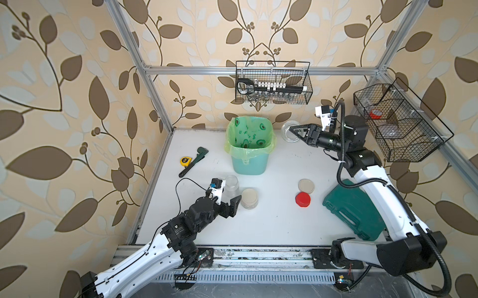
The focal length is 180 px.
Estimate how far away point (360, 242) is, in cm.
57.8
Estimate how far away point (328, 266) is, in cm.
72.8
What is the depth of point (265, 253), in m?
0.77
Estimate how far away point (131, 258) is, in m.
0.49
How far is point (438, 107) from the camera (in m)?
0.65
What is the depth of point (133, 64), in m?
0.89
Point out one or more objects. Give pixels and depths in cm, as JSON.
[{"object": "yellow tape measure", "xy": [185, 161], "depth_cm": 103.5}, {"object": "black socket set rail", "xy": [245, 86], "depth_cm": 85.4}, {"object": "red object in basket", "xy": [376, 114], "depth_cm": 81.7}, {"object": "green bin with bag", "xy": [250, 140], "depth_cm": 104.3}]
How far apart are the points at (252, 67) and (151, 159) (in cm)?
75.6
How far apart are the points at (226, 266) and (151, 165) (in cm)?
68.0
